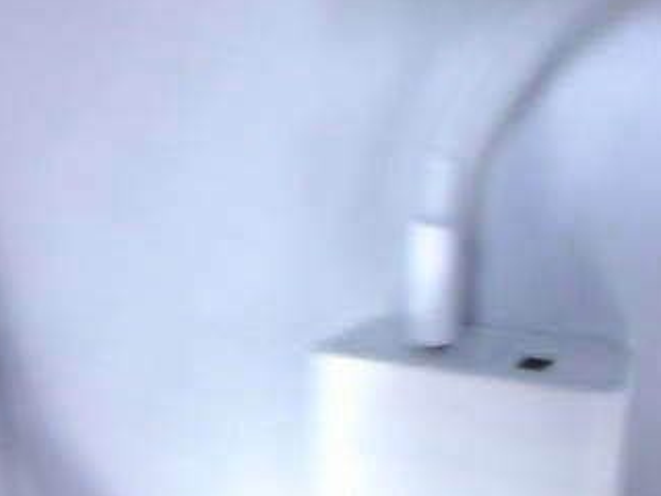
> Is the distance from the camera to point (542,480) smaller than the distance from the camera to point (484,197)? Reply YES or NO.
YES
> Point (133,215) is it farther from camera than point (620,222)? Reply YES or NO.
YES
> Figure out whether point (379,158) or point (339,435) is nearer the camera.
point (339,435)
> depth of point (345,445)
Use cm. Round it. Leave out the unit.
14
> how far point (133,215) from point (345,445)
Use cm. Round it. Leave out the unit.
7
> If I drew a straight line from point (379,158) to point (484,197), how long would it be, in cm? Round it. Leave out the unit.
2
